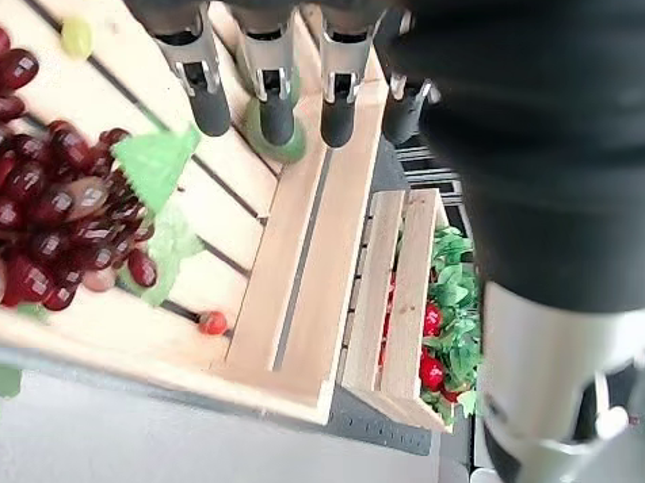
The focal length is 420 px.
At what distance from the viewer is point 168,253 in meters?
0.348

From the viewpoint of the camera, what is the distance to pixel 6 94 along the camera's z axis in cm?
25.5

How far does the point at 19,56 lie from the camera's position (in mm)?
255

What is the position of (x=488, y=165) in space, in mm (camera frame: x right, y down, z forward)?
(24, -11, 62)

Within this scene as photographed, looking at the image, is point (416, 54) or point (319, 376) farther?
point (319, 376)

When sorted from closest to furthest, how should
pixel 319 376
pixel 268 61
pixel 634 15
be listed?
pixel 634 15 < pixel 268 61 < pixel 319 376

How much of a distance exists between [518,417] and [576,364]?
0.067ft

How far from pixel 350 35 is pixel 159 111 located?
0.247m

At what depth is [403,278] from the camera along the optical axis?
0.718m

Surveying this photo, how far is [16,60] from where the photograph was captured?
9.97 inches

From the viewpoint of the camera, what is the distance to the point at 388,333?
0.689 metres

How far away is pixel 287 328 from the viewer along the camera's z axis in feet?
1.402

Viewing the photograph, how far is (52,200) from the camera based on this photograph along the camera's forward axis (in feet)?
0.855

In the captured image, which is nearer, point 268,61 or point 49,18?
point 268,61

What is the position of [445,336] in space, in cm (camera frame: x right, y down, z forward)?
(22.8, 17.7, 78.0)

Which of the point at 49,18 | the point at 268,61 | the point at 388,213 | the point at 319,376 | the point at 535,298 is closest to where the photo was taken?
the point at 535,298

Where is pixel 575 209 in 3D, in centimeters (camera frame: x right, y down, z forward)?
(3.5, -0.4, 5.8)

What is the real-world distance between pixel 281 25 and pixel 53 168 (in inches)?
8.09

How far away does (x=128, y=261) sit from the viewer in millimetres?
308

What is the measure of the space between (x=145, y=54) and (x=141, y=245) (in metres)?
0.146

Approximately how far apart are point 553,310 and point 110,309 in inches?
12.20

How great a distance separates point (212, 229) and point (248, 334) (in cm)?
10.9

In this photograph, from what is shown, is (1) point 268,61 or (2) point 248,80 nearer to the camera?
(1) point 268,61
